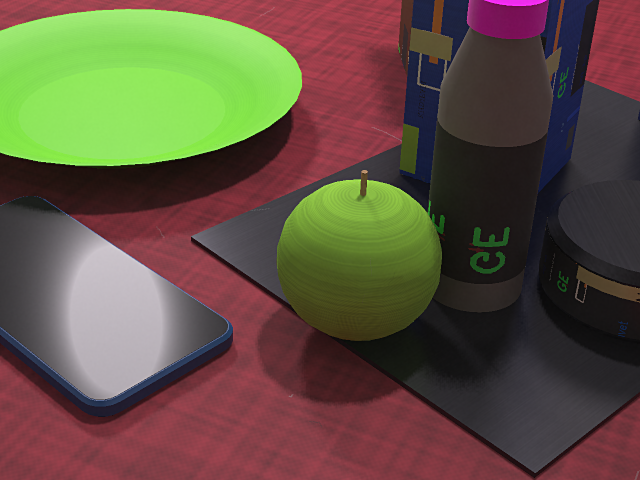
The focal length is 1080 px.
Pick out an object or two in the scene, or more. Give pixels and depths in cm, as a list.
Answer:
- phone (95, 312): 44.7 cm

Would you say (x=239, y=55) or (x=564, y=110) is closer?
(x=564, y=110)

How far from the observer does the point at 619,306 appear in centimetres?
43.9

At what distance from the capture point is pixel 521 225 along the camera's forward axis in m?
0.447

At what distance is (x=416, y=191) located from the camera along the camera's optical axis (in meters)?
0.549

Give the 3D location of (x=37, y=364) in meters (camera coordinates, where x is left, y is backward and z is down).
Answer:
(0.110, -0.421, 0.049)

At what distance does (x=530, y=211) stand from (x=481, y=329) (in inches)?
2.12

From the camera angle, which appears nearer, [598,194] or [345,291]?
[345,291]

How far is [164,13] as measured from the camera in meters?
0.682

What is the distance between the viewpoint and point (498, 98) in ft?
1.352

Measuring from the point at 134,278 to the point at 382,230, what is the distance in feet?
0.396

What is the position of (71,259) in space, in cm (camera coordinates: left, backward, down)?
(11.0, -47.9, 0.9)

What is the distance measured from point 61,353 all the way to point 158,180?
0.499 ft

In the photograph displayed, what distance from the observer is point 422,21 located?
0.514 m

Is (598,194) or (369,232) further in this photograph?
(598,194)

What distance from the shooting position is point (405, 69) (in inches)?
26.35

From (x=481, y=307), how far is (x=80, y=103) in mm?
279

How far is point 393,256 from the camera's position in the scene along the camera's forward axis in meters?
0.410
